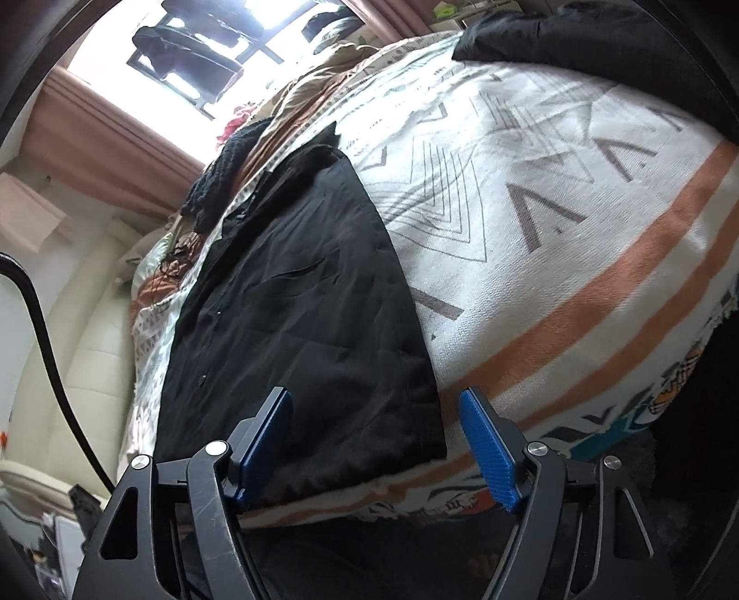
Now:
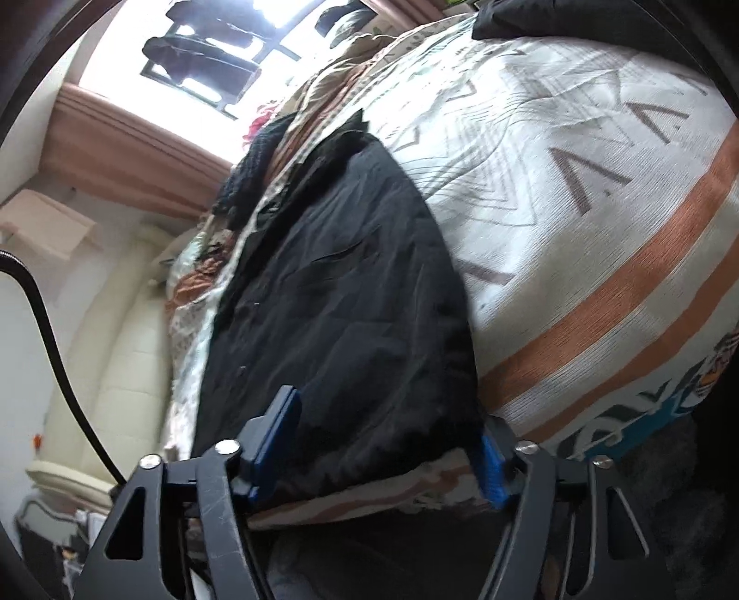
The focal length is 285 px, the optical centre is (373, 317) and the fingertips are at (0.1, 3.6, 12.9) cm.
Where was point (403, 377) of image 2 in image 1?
[364, 399]
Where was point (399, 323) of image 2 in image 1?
[353, 347]
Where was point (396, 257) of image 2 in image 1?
[353, 281]
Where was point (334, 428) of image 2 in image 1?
[296, 440]
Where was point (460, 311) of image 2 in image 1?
[418, 341]
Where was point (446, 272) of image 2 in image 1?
[406, 303]
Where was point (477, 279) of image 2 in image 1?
[426, 307]
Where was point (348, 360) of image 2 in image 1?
[306, 378]
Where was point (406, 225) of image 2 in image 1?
[366, 249]
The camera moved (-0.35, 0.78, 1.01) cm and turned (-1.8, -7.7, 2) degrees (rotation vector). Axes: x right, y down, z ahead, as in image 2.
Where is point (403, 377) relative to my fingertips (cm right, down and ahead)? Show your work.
Same point in image 1: (364, 399)
Lens distortion: too large to triangulate
Depth ≈ 11.9 cm
Right of the camera = (x - centre x) × depth / focal length = (403 - 373) × 11.9 / 285 = 1.3 cm
Down from the camera = (y - centre y) × depth / focal length = (377 - 317) × 11.9 / 285 = 2.5 cm
Offset = (right, down, depth) - fingertips = (1.3, 2.5, 11.9) - (0.1, 3.6, 12.9) = (1.2, -1.1, -1.0) cm
Would closing now pinch that exact spot? maybe
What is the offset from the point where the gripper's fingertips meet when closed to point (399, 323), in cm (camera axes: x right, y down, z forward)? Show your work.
Same point in image 1: (353, 347)
Lens distortion: small
With the camera's turn undone = (353, 347) rotated by (1.8, 7.7, -2) degrees = (392, 338)
Disparity in y = 338 - 323 = 15 px
Pixels from centre = 338 - 317 = 21 px
Depth = (focal length × move down - pixels from centre × move ahead) / disparity = (285 × 0.78 - 21 × 1.01) / 15 = (222.3 - 21.21) / 15 = 201.09 / 15 = 13.4 cm
Right of the camera = (x - centre x) × depth / focal length = (399 - 373) × 13.4 / 285 = 1.2 cm
Down from the camera = (y - centre y) × depth / focal length = (323 - 317) × 13.4 / 285 = 0.3 cm
Offset = (right, down, depth) - fingertips = (1.2, 0.3, 13.4) - (0.1, 3.6, 12.9) = (1.1, -3.3, 0.5) cm
Would closing now pinch that exact spot? no
